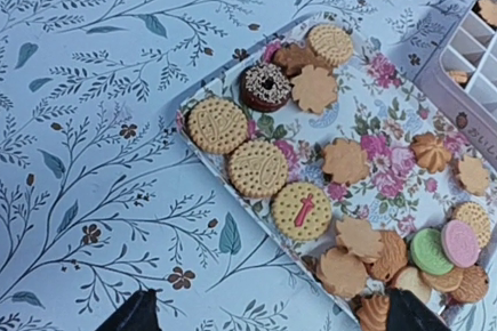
To get to the flowered tray @ (x=381, y=111), must the dotted round cookie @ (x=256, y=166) move right or left in the picture?

right

Which vertical direction in the frame gets the dotted round cookie over to the flowered tray @ (x=381, y=111)?

up

